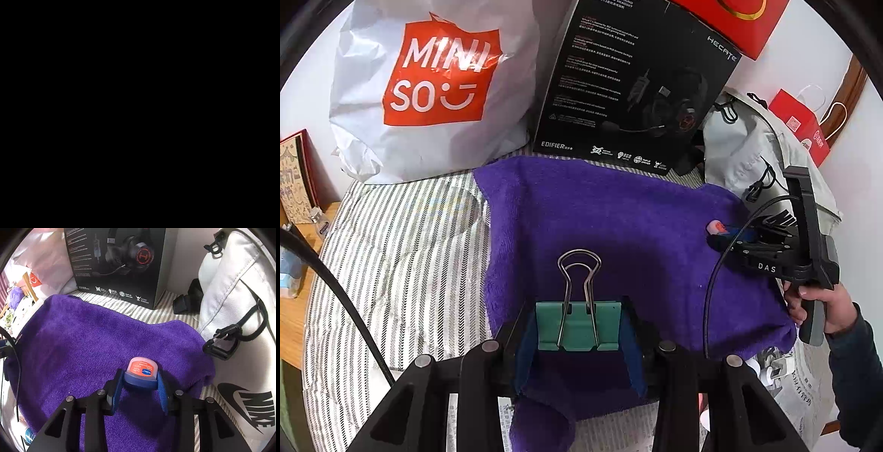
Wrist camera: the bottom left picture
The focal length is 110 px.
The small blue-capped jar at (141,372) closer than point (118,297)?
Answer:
yes
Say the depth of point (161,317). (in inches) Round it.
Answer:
7 in
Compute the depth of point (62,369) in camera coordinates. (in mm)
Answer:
122 mm
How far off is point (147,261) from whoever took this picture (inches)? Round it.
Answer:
4 in
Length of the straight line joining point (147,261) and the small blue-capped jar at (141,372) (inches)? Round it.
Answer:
6 in
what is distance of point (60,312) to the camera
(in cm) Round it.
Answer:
17 cm
